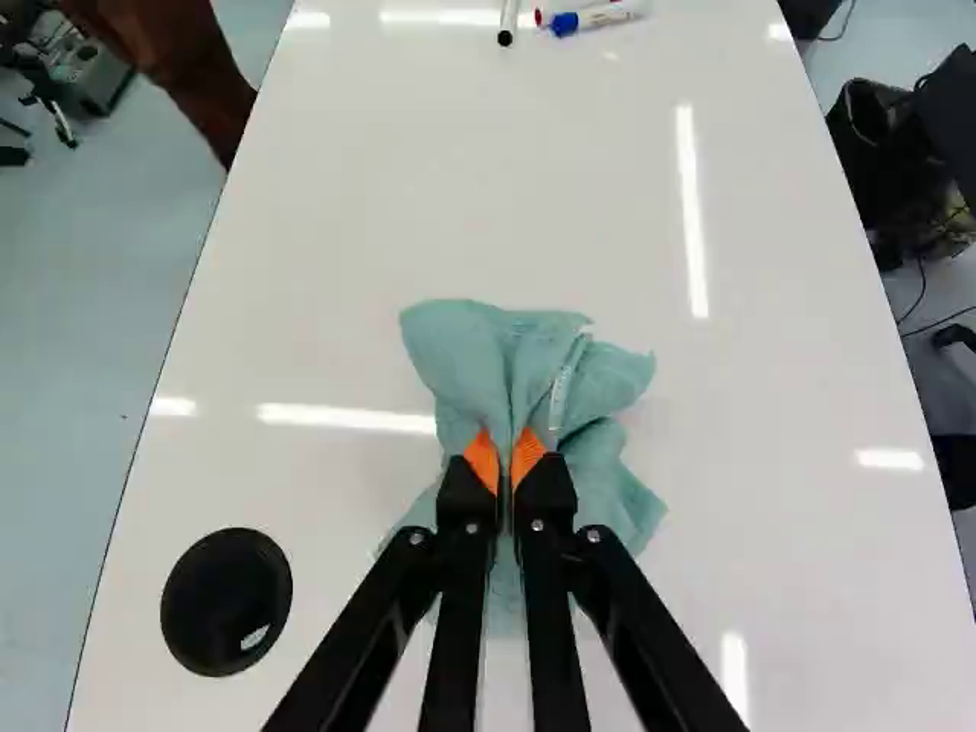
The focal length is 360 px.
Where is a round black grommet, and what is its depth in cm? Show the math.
Pixel: (226, 603)
Endpoints: (226, 528), (226, 676)
Span in pixels = 676 - 528 = 148 px
True span ≈ 9.0 cm
Distance = focal length * true span / span in pixels = 360 * 9.0 / 148 = 21.9 cm
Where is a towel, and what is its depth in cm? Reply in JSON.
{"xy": [534, 366], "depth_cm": 19.7}
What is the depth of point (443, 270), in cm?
31.2
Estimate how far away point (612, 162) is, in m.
0.348
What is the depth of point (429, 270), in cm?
31.2
